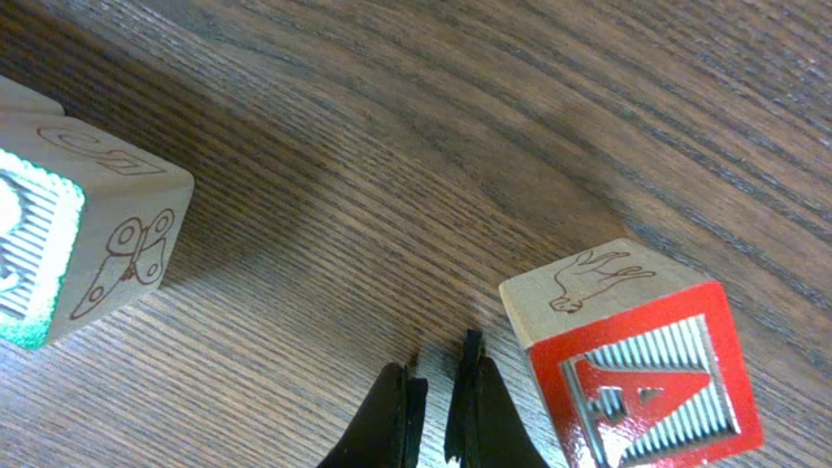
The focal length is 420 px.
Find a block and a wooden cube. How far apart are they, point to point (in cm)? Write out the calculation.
Block: at (622, 323), depth ≈ 6.3 cm
Wooden cube: at (21, 99), depth ≈ 8.2 cm
Offset across the image ≈ 11.5 cm
Depth offset = 8.2 - 6.3 = 1.9 cm
Straight-line distance = √(offset across the image² + depth offset²) = √(11.5² + 1.9²) = 11.7 cm
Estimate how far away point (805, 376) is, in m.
0.095
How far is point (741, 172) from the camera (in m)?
0.086
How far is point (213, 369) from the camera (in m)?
0.101
